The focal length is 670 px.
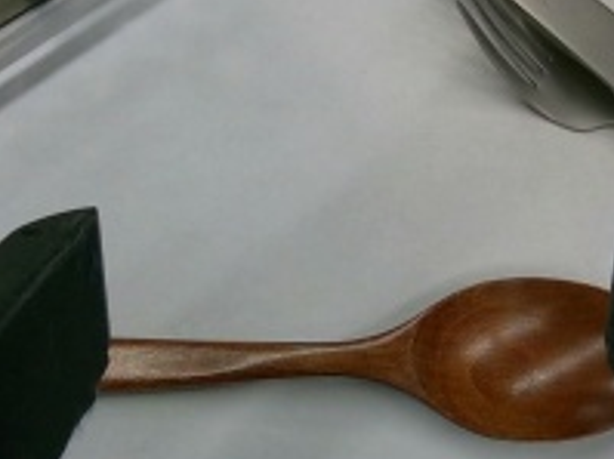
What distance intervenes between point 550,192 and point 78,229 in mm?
153

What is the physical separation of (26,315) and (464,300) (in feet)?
0.420

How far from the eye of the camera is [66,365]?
0.275 feet

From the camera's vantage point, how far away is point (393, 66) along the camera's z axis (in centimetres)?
21.4

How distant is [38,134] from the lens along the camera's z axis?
0.204 m

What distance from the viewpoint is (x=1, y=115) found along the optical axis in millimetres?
206

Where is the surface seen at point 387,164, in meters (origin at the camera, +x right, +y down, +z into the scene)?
(0.024, -0.020, 0.203)

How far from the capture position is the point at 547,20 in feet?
0.664

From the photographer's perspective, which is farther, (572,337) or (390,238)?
(390,238)

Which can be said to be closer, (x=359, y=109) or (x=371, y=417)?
(x=371, y=417)

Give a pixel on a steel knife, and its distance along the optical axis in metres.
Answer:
[575, 29], 0.202 metres

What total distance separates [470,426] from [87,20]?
0.171 metres

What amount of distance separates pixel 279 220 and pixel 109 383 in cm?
6.4

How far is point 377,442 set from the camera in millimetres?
177

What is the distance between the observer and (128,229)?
195 mm

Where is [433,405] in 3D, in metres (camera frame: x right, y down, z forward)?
(0.032, 0.045, 0.172)

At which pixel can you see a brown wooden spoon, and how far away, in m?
[393, 355], 0.175 m

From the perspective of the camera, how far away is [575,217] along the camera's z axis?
19.8 cm
